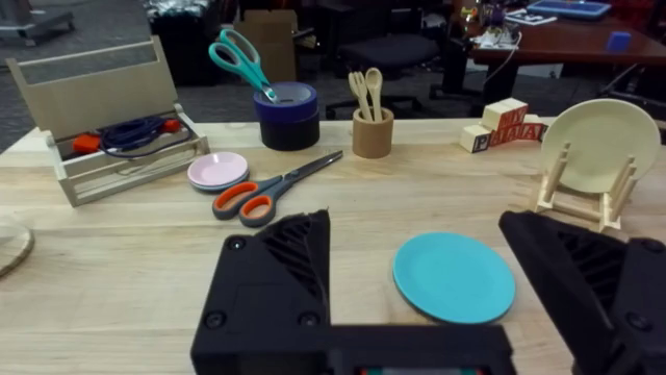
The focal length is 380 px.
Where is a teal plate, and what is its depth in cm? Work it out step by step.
Pixel: (454, 276)
Endpoints: (392, 278), (513, 278)
Apparent span = 513 - 392 = 121 px
Actual span ≈ 11.6 cm
Depth = focal length · actual span / apparent span = 380 · 11.6 / 121 = 36.4 cm
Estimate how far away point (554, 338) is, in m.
0.32
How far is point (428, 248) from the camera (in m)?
0.40
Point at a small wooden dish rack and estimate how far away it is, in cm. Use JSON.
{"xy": [609, 208], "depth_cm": 43.7}
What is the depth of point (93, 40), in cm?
375.5
